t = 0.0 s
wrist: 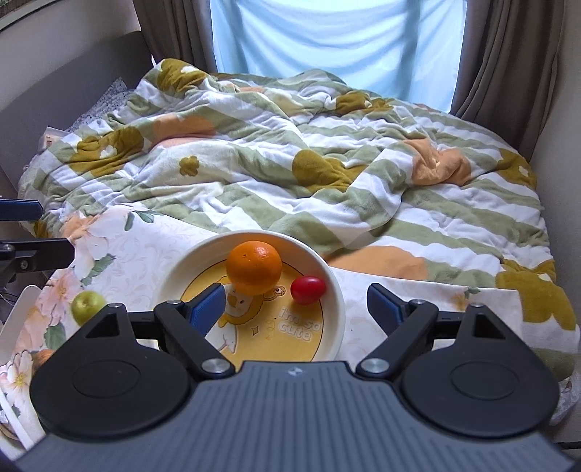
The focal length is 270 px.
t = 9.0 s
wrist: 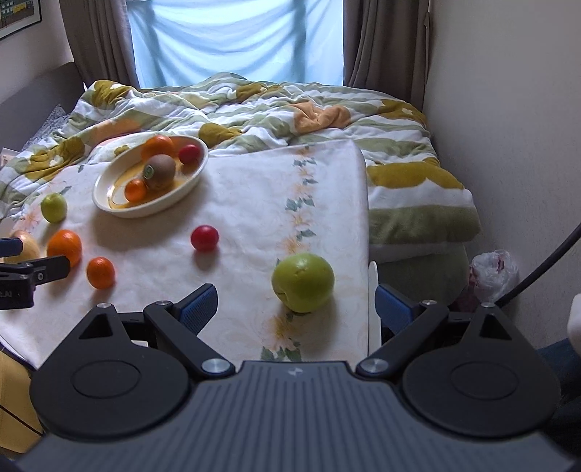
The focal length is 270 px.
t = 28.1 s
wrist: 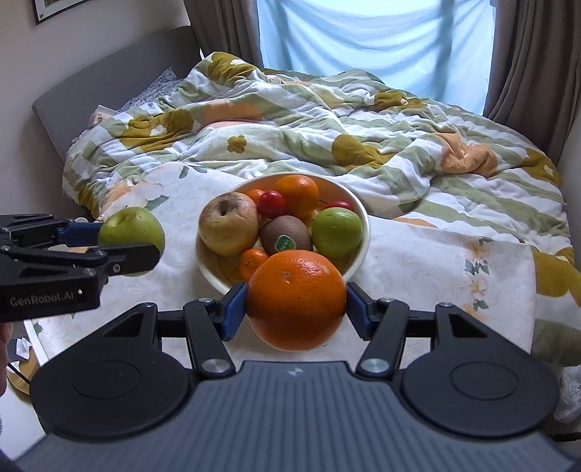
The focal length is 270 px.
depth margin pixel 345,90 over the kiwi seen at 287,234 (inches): 29.8
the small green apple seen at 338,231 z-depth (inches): 10.7
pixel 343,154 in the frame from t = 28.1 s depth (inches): 27.9
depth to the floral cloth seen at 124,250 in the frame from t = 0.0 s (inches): 13.4
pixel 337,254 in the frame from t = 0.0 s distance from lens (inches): 20.5
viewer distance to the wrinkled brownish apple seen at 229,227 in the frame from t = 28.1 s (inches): 10.8
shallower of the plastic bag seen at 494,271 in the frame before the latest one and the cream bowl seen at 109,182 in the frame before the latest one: cream bowl
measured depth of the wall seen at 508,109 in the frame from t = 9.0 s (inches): 20.6
